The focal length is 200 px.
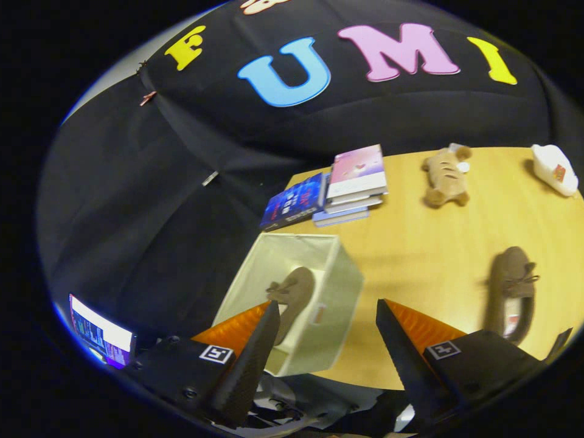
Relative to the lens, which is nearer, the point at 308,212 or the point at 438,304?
the point at 438,304

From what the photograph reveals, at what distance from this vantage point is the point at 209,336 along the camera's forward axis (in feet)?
0.283

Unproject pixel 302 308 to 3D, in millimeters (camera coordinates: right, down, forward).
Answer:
(17, 242, 428)

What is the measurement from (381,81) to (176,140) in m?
1.076

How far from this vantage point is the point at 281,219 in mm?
646

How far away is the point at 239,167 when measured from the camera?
3.460 ft

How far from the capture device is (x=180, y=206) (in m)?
0.908

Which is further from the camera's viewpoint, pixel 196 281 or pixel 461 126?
pixel 196 281

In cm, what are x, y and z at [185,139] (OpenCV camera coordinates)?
(-64.0, -52.0, 95.7)

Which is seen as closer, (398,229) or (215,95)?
(398,229)

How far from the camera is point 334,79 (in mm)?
533

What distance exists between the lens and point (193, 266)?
86.9 centimetres

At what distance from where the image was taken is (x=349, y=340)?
1.049 feet

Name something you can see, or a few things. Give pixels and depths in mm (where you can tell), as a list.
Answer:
- lit screen (98, 333)
- plush toy (447, 176): 383 mm
- light wooden table (438, 243): 347 mm

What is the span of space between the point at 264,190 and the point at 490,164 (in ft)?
3.556

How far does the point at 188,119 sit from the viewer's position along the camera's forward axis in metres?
0.874

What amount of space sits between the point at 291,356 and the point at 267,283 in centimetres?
25.4

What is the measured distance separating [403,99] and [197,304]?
1305mm
